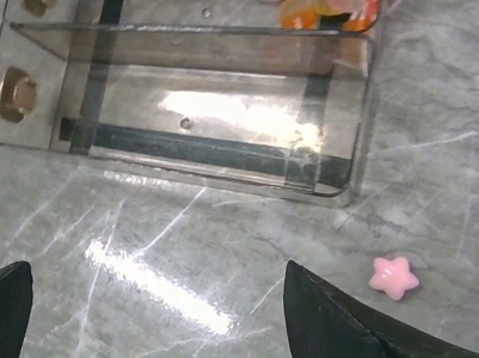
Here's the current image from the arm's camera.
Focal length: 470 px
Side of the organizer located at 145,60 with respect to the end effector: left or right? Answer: left
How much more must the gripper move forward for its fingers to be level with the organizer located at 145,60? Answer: approx. 0.209 m
